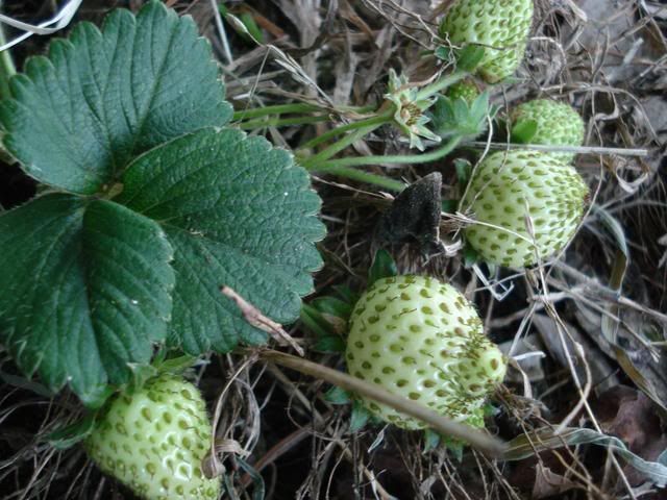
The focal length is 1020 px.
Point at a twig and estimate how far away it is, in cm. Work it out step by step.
Location: (389, 399)
Edges: (257, 351), (503, 449)
Apparent span = sqrt((503 - 257)^2 + (449 - 351)^2) = 265 px
Actual span: about 4.1 cm
Depth = focal length * actual span / apparent span = 1020 * 4.1 / 265 = 15.8 cm
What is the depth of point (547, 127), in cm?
23.6
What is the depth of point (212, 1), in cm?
24.3
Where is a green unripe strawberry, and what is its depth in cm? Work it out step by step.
Location: (422, 349)
Edges: (360, 299), (483, 399)
Apparent span = sqrt((483 - 360)^2 + (399 - 299)^2) = 159 px
Actual span: about 3.1 cm
Depth = focal length * actual span / apparent span = 1020 * 3.1 / 159 = 19.9 cm
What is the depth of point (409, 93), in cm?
21.5
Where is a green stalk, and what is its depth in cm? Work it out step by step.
Location: (380, 158)
Edges: (307, 169), (458, 144)
Apparent span = sqrt((458 - 307)^2 + (169 - 144)^2) = 153 px
Actual span: about 3.4 cm
Depth = focal length * actual span / apparent span = 1020 * 3.4 / 153 = 22.7 cm
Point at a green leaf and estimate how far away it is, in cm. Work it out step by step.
Location: (228, 231)
Edges: (201, 131), (257, 342)
Apparent span = sqrt((257 - 201)^2 + (342 - 131)^2) = 218 px
Actual span: about 4.3 cm
Depth = focal length * actual span / apparent span = 1020 * 4.3 / 218 = 20.1 cm
